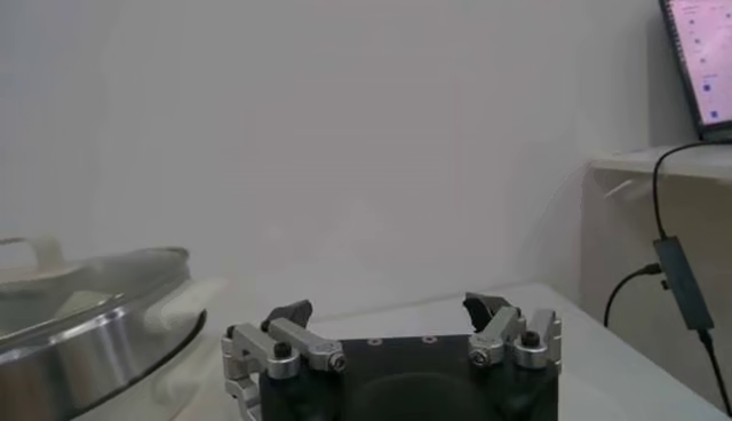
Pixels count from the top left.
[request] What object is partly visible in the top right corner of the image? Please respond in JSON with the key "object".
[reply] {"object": "screen"}
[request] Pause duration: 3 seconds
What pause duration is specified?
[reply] 3 seconds
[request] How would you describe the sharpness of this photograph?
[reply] The image is somewhat soft, with little fine detail visible.
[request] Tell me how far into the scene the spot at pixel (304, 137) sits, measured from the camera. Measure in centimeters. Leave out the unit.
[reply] 64.6
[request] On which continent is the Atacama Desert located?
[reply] The Atacama Desert is located in South America.
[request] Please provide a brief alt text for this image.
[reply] A robotic gripper faces a plain white wall, with a lidded metal pot on the left and a screen and black cables on the right.
